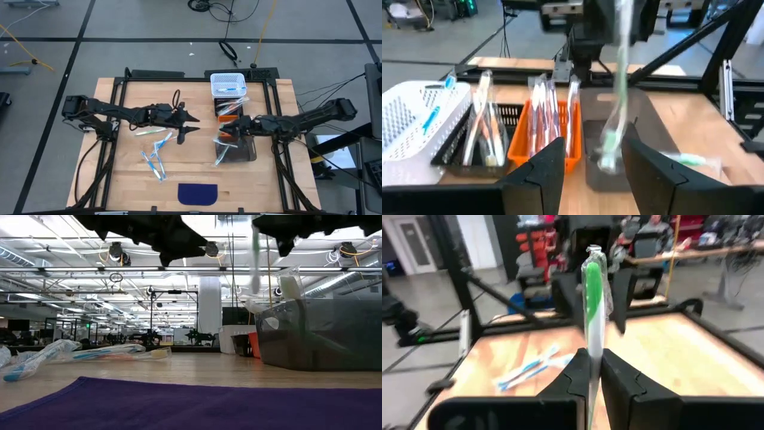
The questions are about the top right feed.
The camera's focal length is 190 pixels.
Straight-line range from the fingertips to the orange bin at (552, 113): 0.276m.
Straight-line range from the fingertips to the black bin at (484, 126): 0.305m.
